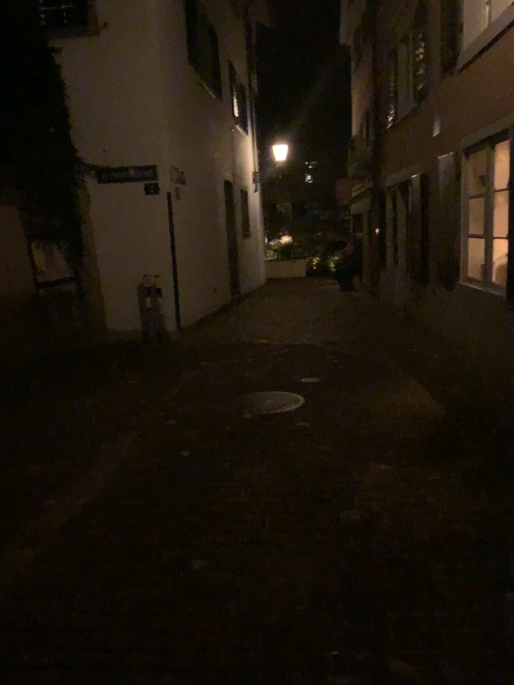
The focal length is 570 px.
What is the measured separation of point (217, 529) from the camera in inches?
119

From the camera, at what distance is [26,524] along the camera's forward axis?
3.24 meters

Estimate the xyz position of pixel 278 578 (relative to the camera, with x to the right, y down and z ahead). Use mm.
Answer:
(101, 1090, 2561)

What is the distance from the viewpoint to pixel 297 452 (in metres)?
4.00

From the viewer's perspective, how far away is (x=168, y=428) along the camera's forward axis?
4664 mm

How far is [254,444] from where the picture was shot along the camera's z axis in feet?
13.8

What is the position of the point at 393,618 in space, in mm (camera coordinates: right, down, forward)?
(538, 1107, 2232)

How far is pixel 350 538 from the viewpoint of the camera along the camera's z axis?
2848 millimetres

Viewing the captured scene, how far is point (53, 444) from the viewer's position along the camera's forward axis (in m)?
4.40

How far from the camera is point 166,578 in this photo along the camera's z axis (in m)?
2.64

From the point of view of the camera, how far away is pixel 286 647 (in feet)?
6.95

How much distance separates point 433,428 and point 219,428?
65.1 inches

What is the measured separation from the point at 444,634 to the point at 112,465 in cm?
251

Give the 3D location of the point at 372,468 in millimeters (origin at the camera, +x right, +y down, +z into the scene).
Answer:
(737, 846, 3623)
